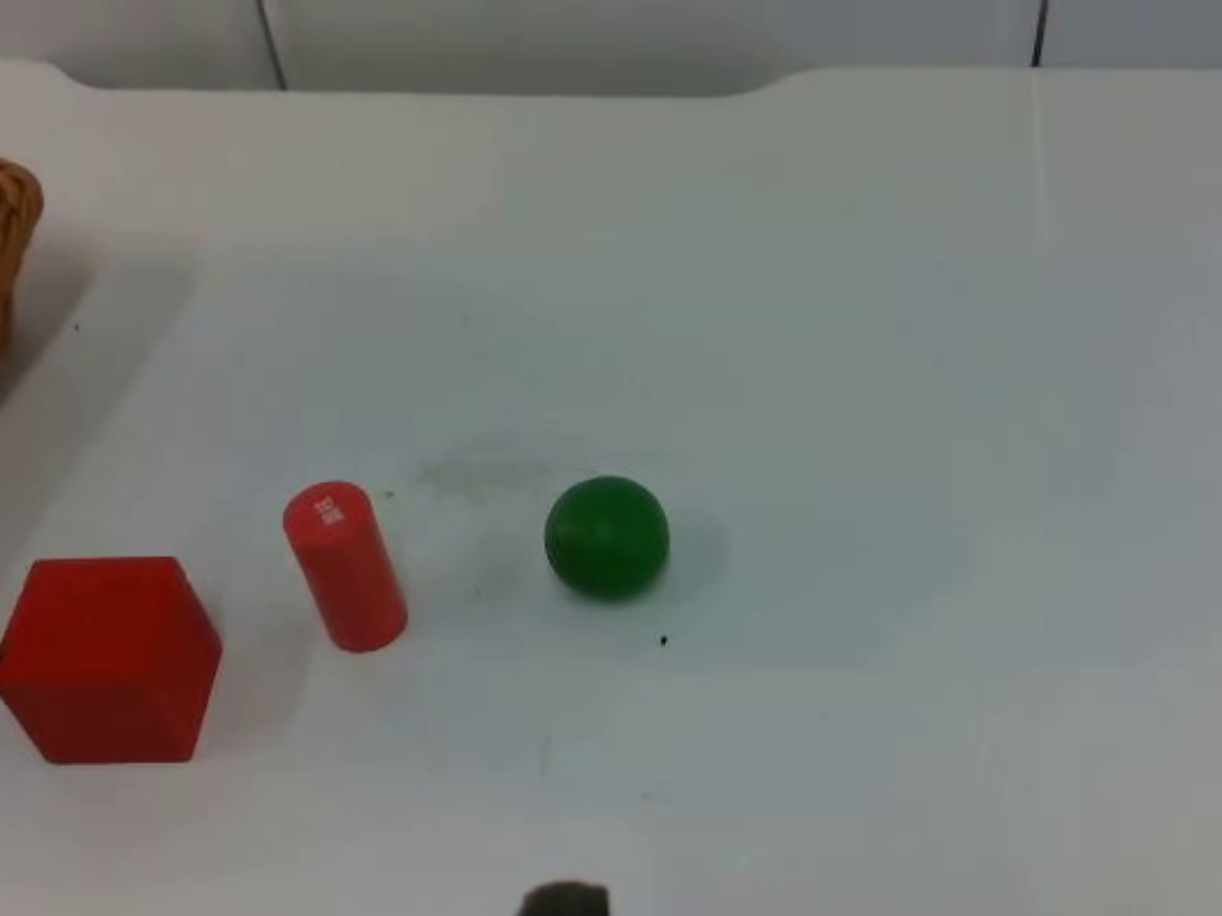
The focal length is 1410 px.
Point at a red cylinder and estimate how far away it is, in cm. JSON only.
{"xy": [344, 564], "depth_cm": 47.0}
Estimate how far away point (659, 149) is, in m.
0.702
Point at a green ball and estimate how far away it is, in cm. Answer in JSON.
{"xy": [608, 534], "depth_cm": 49.2}
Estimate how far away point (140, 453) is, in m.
0.577
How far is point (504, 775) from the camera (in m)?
0.468
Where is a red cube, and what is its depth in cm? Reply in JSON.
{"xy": [107, 662], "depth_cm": 44.3}
